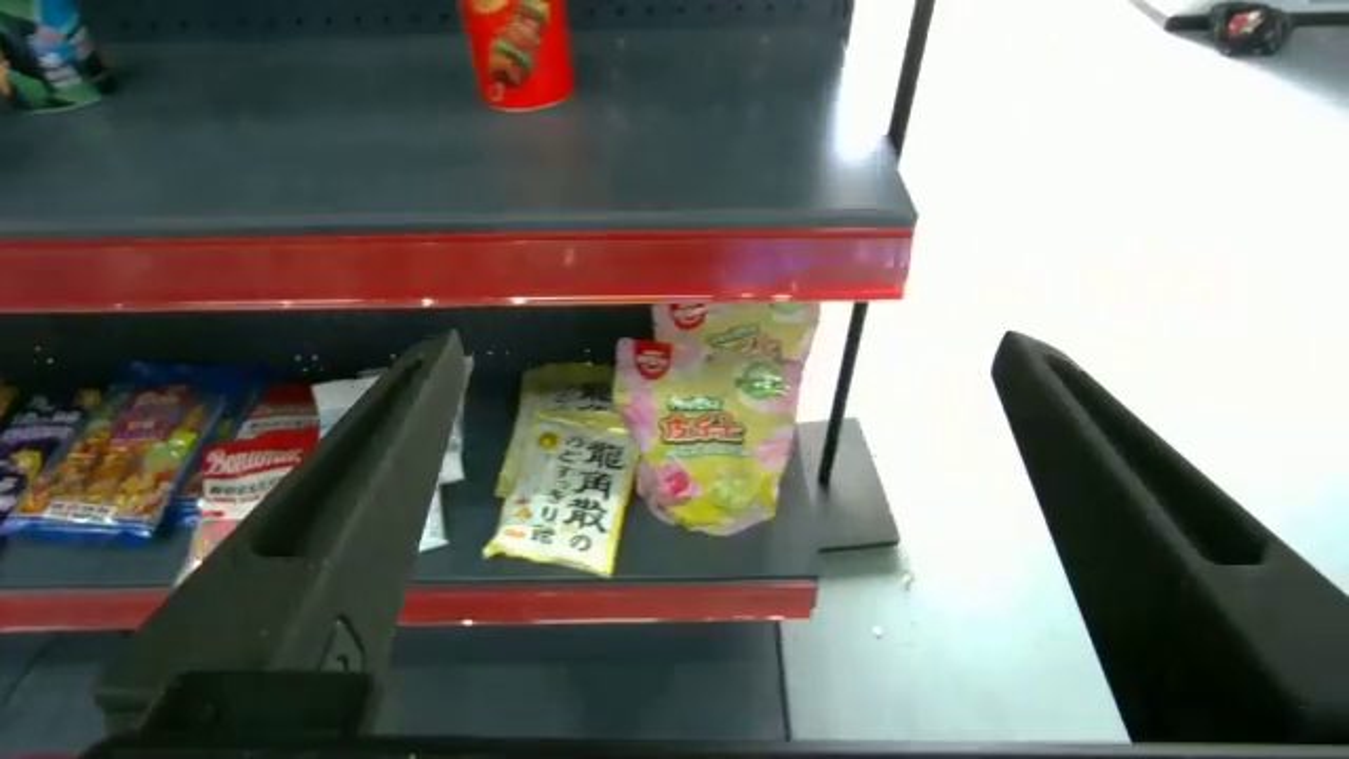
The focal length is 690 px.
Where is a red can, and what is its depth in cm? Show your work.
Location: (532, 91)
Edge pixels: (472, 57), (569, 48)
Apparent span = √((569 - 472)² + (57 - 48)²) = 97 px
Real span ≈ 6.5 cm
Distance = focal length · real span / apparent span = 690 · 6.5 / 97 = 46.2 cm
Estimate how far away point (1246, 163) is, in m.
2.031
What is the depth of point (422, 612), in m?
0.695
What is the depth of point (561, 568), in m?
0.701
